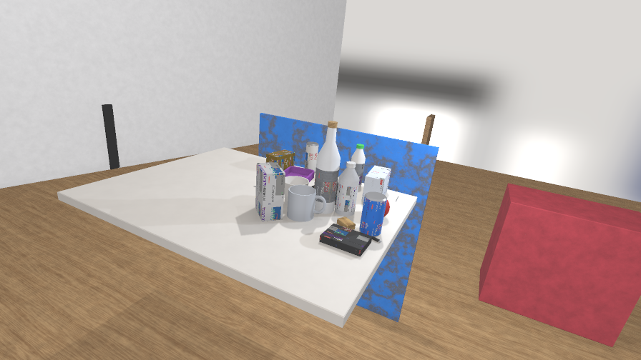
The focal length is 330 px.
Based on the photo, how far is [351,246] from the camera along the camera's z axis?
87.3 centimetres

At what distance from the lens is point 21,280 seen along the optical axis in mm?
1908

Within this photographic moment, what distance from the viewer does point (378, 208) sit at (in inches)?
36.94

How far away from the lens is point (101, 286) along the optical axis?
6.311ft

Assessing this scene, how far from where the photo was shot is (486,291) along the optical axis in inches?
82.91

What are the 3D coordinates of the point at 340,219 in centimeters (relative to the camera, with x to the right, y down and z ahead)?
(6.1, 12.3, 101.7)

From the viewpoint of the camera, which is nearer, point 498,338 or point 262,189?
point 262,189

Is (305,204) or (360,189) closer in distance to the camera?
(305,204)

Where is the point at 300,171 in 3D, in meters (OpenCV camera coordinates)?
(-0.086, -0.039, 1.425)

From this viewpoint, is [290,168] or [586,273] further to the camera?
[586,273]

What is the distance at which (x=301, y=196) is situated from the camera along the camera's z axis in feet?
3.245

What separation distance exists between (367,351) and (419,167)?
3.208ft

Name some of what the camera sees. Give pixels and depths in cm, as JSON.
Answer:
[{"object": "box", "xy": [345, 239], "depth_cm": 90.2}, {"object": "bottle", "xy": [328, 171], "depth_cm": 103.6}, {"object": "can", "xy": [311, 156], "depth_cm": 141.7}]

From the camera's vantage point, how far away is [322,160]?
1031mm

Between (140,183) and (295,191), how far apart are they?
1.873 feet

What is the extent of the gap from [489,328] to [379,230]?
1445 millimetres

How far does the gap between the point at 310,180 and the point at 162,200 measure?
1.855 feet

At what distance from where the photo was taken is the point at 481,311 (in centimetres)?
204.8
